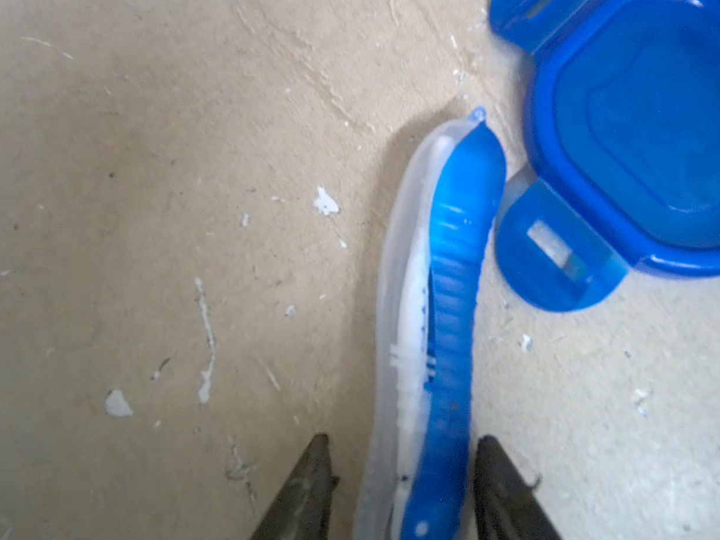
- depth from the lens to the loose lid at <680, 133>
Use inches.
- approximately 4.0 in
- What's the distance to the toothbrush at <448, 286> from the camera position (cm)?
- approximately 9.3 cm
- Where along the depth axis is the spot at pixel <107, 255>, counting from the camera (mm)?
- approximately 117 mm
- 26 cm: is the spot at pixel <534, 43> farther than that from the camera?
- nope
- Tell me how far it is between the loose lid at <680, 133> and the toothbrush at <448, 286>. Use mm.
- approximately 82 mm
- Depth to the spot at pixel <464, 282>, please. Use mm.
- approximately 95 mm
